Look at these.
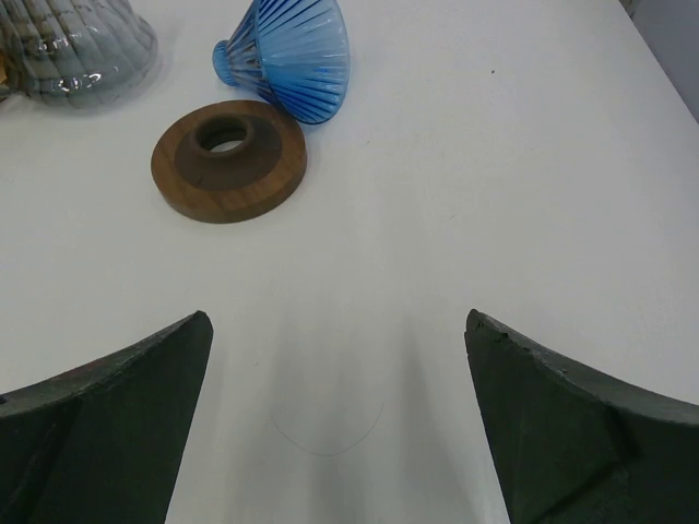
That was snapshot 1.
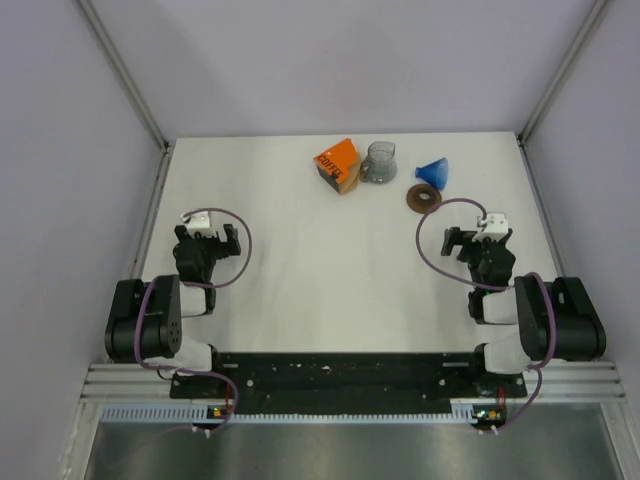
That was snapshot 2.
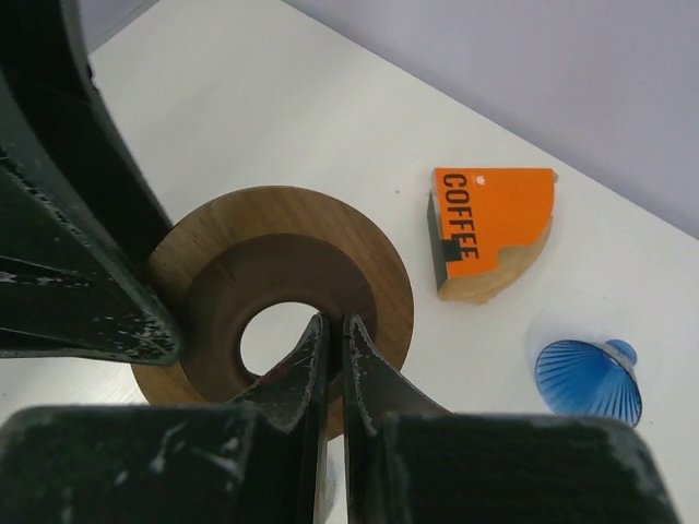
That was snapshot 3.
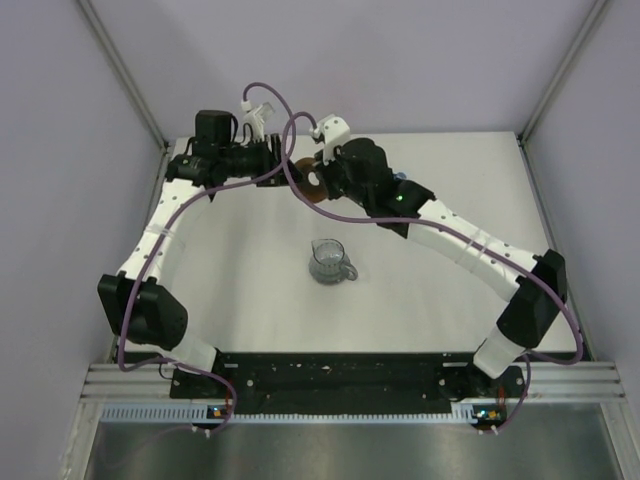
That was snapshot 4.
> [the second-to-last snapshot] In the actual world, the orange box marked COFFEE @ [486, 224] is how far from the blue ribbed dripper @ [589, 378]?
Roughly 18.4 cm in a straight line.
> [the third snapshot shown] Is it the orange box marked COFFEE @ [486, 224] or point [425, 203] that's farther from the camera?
Point [425, 203] is further.
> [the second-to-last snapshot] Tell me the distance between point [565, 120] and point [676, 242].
Straight line: 19.5 cm.
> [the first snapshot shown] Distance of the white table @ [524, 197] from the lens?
About 26.6 cm.
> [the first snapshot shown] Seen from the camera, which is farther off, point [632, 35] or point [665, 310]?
Probably point [632, 35].
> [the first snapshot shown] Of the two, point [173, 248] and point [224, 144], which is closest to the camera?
I'd say point [173, 248].
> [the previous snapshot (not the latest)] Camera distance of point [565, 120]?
That's 48.9 cm.
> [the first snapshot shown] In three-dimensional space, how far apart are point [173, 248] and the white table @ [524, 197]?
Around 21.7 cm.
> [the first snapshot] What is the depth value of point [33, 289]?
24.0 cm or so.
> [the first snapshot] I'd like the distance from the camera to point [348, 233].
About 25.5 cm.
